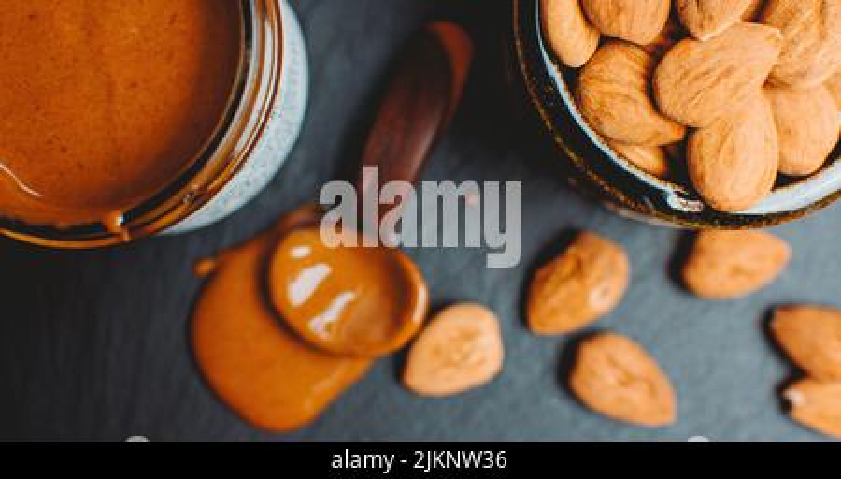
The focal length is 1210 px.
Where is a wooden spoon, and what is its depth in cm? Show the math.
Position in the image: (376, 274)
Edge pixels: (324, 348), (447, 23)
Apparent span = √((447 − 324)² + (348 − 23)²) = 347 px
Physical span ≈ 7.1 cm
Depth = focal length × physical span ÷ apparent span = 1210 × 7.1 ÷ 347 = 24.8 cm
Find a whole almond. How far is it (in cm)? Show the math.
Position in the image: (714, 73)
Edge pixels: (660, 105), (780, 36)
Apparent span = √((780 − 660)² + (105 − 36)²) = 138 px
Physical span ≈ 2.3 cm
Depth = focal length × physical span ÷ apparent span = 1210 × 2.3 ÷ 138 = 20.2 cm
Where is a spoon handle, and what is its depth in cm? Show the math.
Position in the image: (417, 103)
Edge pixels: (380, 216), (456, 25)
Apparent span = √((456 − 380)² + (216 − 25)²) = 206 px
Physical span ≈ 4.1 cm
Depth = focal length × physical span ÷ apparent span = 1210 × 4.1 ÷ 206 = 24.1 cm
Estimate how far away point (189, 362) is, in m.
0.254
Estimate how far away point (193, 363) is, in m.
0.253
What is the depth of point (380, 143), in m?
0.241
